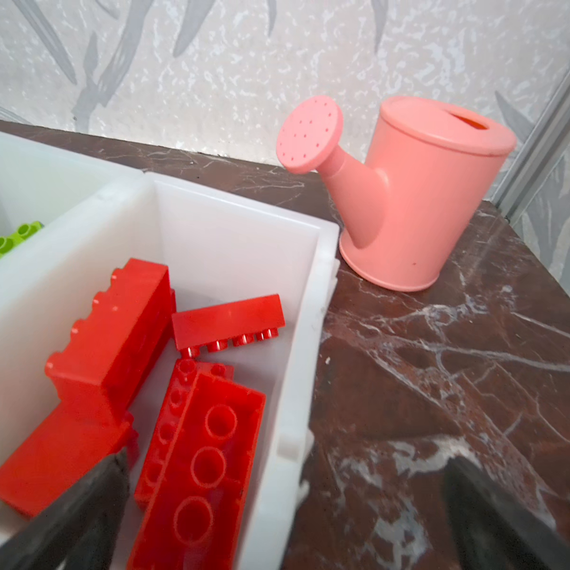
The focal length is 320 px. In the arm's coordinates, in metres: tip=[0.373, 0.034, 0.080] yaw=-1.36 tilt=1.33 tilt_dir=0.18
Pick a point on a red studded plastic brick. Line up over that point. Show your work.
Red studded plastic brick: at (97, 373)
Spot straight below the gripper: (276, 470)
Error right in the picture ≈ -0.063 m
Error up in the picture ≈ 0.030 m
Picture right, in the arm's axes = (cos(yaw), sin(yaw)) = (cos(-1.36), sin(-1.36)) = (0.209, -0.978)
Picture up, in the arm's axes = (-sin(yaw), cos(yaw)) = (0.978, 0.209)
Move = error right * picture right + error up * picture up = -0.063 * (0.209, -0.978) + 0.030 * (0.978, 0.209) = (0.016, 0.068) m
Goal = tip + move = (0.373, 0.034) + (0.016, 0.068) = (0.389, 0.102) m
Length of the move = sqrt(0.016^2 + 0.068^2) = 0.070 m
Lined up before moving (within 0.02 m)? 0.070 >= 0.02, so no
